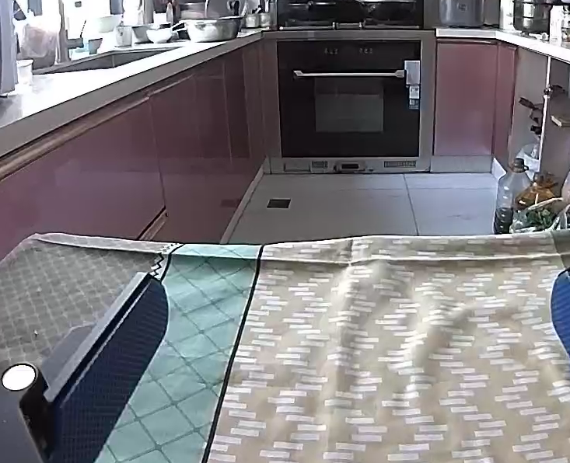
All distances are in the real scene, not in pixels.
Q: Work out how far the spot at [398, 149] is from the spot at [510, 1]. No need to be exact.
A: 100 cm
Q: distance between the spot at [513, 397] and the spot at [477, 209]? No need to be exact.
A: 200 cm
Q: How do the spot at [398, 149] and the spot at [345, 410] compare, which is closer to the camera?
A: The spot at [345, 410]
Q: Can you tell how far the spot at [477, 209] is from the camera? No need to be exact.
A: 211 cm
